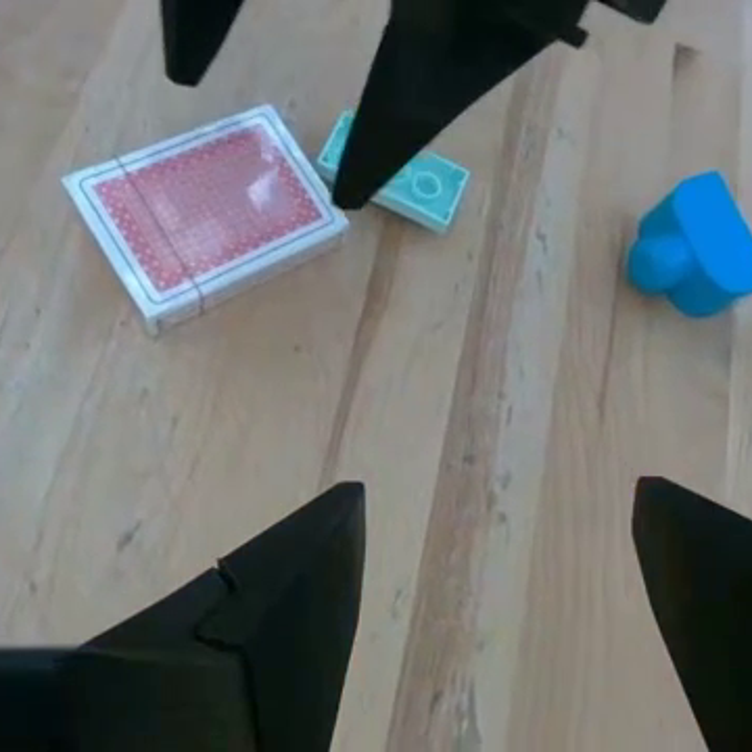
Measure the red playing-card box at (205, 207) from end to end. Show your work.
True size ≈ 8.9 cm
Opposite edges: (107, 256), (306, 159)
Size in the image = √((306 - 107)² + (256 - 159)²) = 221 px
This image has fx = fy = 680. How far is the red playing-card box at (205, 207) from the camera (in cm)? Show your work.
Distance from the camera = focal length · true size / size in the image = 680 · 8.9 / 221 = 27.4 cm
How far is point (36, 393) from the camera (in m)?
0.246
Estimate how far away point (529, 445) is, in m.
0.297
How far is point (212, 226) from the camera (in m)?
0.265
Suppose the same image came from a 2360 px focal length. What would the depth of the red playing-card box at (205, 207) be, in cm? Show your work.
Distance from the camera = focal length · true size / size in the image = 2360 · 8.9 / 221 = 95.0 cm
